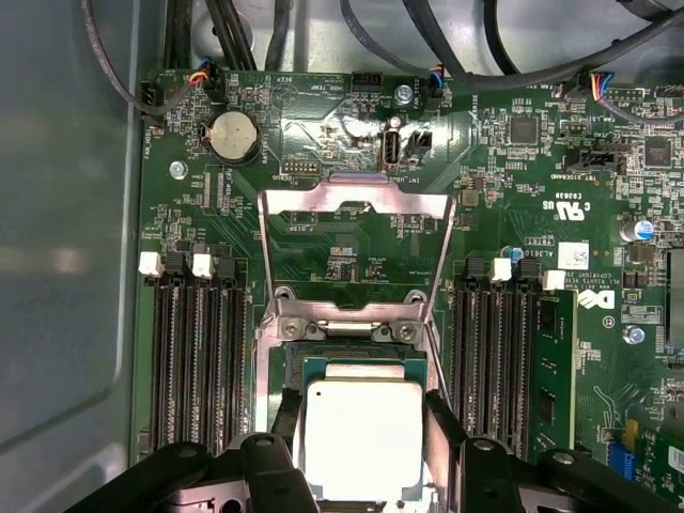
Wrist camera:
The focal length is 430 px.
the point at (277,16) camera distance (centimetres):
19.9
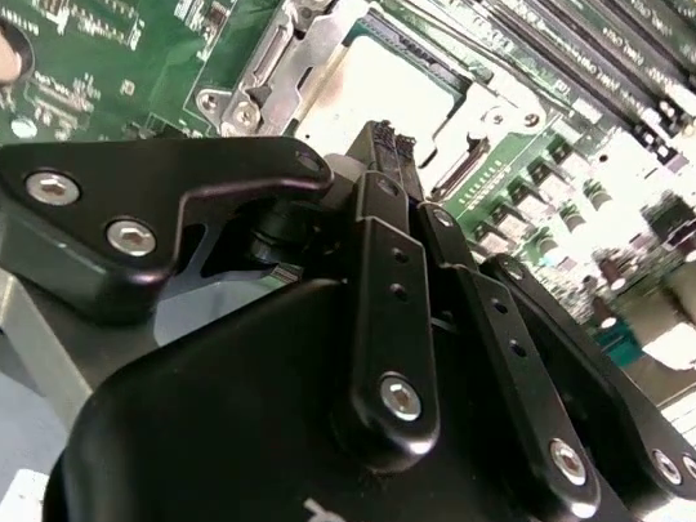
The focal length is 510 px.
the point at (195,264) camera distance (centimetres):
10.2
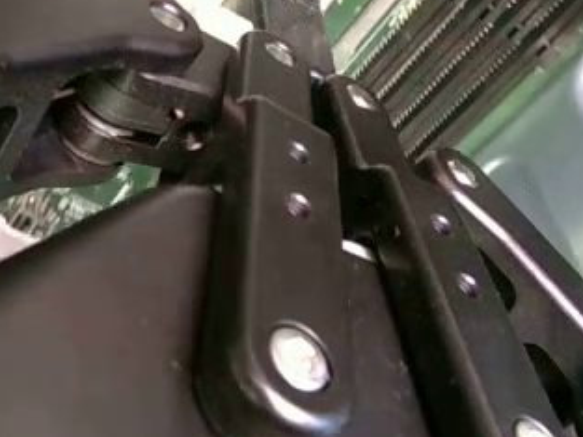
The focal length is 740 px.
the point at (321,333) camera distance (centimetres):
7.5
